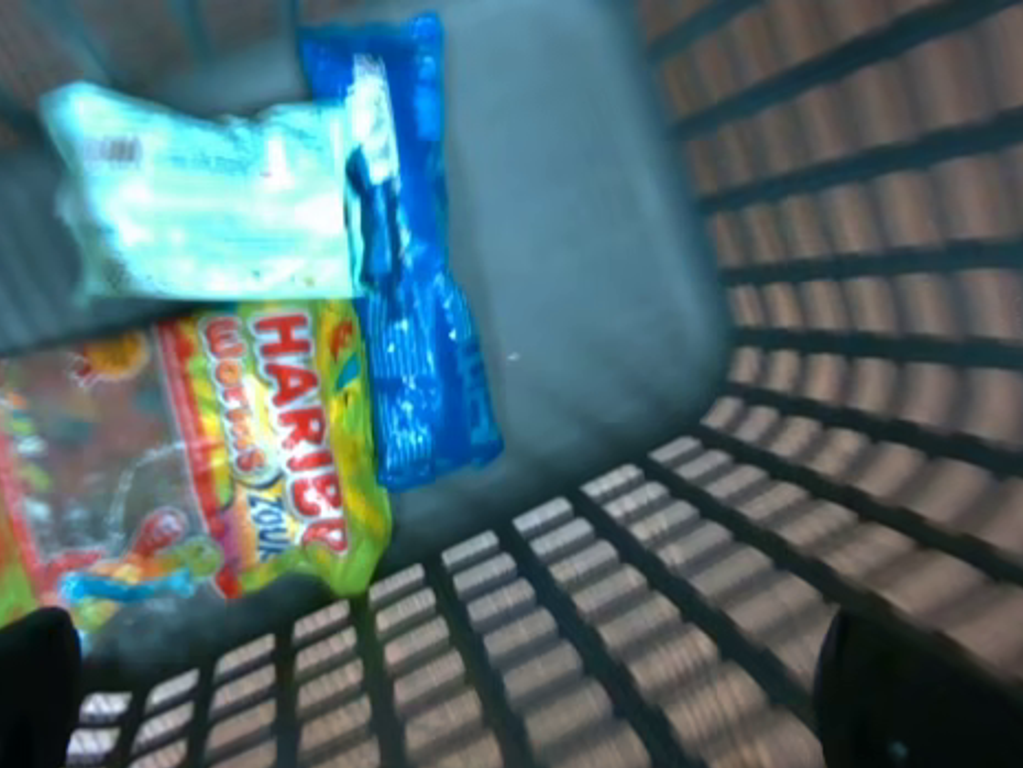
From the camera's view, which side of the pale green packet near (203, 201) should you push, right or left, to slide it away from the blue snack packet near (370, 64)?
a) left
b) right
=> b
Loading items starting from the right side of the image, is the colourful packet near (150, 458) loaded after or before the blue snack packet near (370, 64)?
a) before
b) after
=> b
